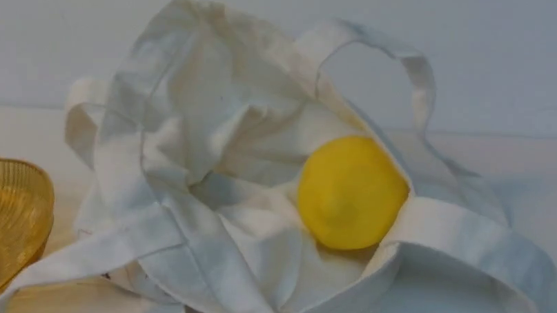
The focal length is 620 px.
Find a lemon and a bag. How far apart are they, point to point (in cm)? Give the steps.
Lemon: pixel (351, 185), depth ~ 34.0 cm
Bag: pixel (223, 106), depth ~ 46.8 cm
Offset in the image plane ~ 10.9 cm
Depth offset = 46.8 - 34.0 = 12.8 cm
Distance = sqrt(offset in the image plane**2 + depth offset**2) = sqrt(10.9**2 + 12.8**2) = 16.8 cm
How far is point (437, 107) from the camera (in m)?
0.568
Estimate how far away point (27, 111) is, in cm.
64.4
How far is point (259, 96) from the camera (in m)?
0.477
